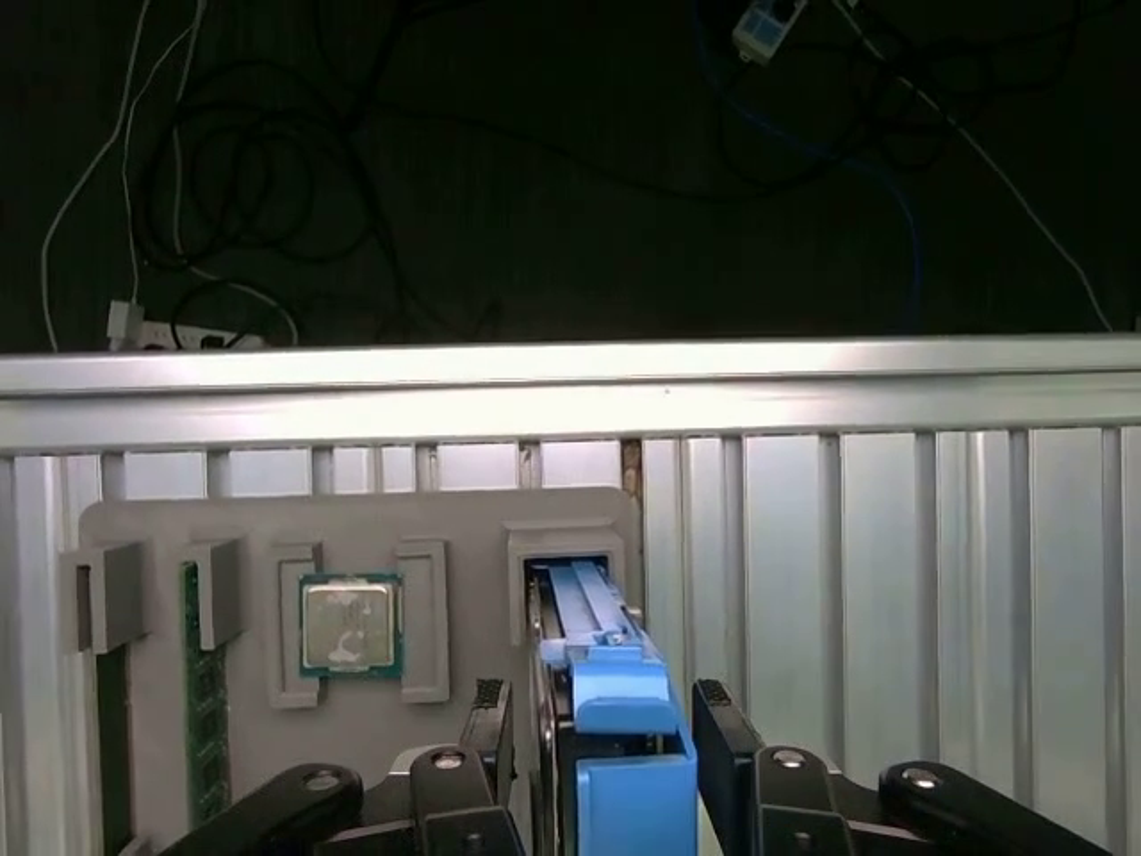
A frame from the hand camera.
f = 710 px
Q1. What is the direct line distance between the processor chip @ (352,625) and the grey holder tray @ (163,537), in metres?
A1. approx. 0.080 m

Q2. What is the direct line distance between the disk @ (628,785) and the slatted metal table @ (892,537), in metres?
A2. approx. 0.206 m

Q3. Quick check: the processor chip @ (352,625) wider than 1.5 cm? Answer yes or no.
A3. yes

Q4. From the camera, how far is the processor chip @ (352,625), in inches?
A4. approx. 9.9 in

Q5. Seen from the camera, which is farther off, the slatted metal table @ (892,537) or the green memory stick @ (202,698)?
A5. the slatted metal table

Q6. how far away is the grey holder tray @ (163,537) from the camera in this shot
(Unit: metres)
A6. approx. 0.260 m

